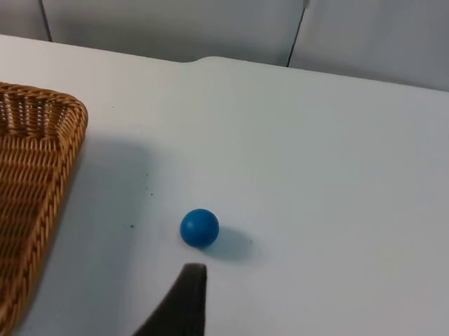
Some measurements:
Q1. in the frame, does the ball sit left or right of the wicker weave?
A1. right

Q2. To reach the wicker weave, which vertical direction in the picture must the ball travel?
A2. up

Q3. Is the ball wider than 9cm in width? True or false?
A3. false

